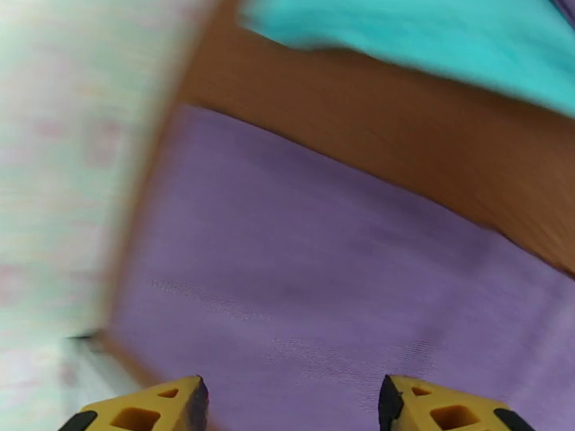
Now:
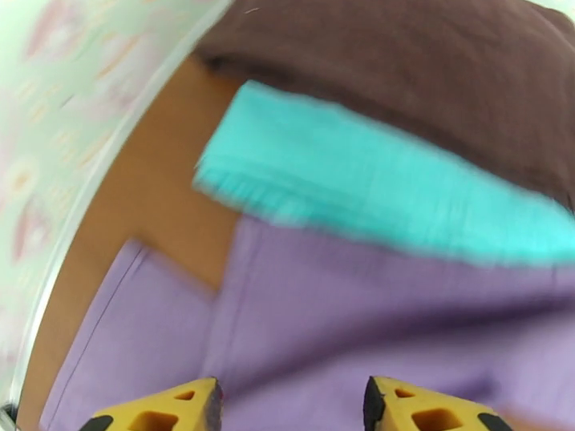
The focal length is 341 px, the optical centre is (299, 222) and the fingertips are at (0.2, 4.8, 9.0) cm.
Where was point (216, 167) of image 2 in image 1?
[287, 7]
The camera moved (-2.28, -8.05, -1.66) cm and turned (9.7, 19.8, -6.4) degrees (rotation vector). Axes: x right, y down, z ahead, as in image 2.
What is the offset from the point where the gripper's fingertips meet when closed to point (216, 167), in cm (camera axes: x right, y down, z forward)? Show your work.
Same point in image 1: (287, 7)
Lens distortion: too large to triangulate
Depth ≈ 21.7 cm
Right of the camera ≈ -5.4 cm
Down from the camera ≈ -3.6 cm
Offset = (right, down, depth) − fingertips = (-5.4, -3.6, 21.7) − (0.2, 4.8, 9.0) = (-5.6, -8.4, 12.7) cm
Would the fingertips close on that exact spot? no
